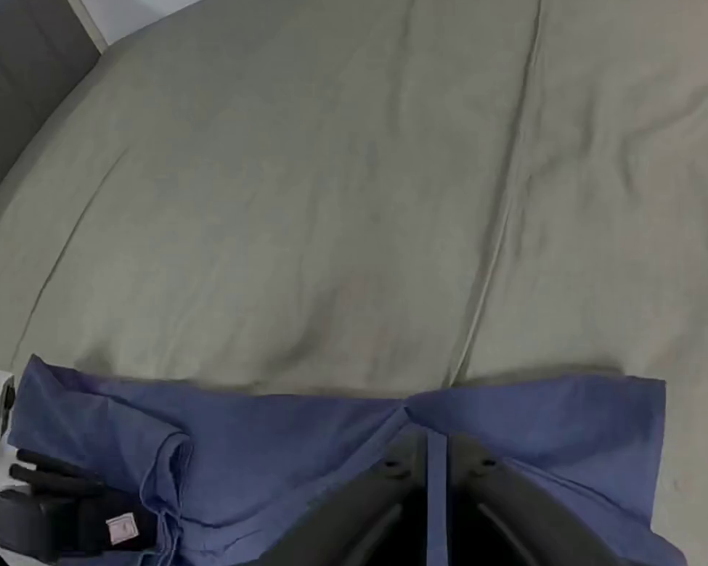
Q1. Can you tell how far pixel (136, 321) is from the camera? [inches]
A1. 12.8 inches

Q2. Estimate depth: pixel (664, 464). [inches]
A2. 6.2 inches

Q3. Please report the distance between the lens and pixel (300, 395). [inches]
A3. 9.6 inches

Q4. From the camera, how far is pixel (438, 419)? [inches]
A4. 8.1 inches

Q5. Hey, which is nearer the camera, pixel (133, 434) or pixel (638, 530)?
A5. pixel (638, 530)

Q6. If I'm looking through this camera, how far away is pixel (233, 237)? [inches]
A6. 13.2 inches

Q7. Say how far pixel (136, 321) is from pixel (438, 419). [inches]
A7. 10.3 inches

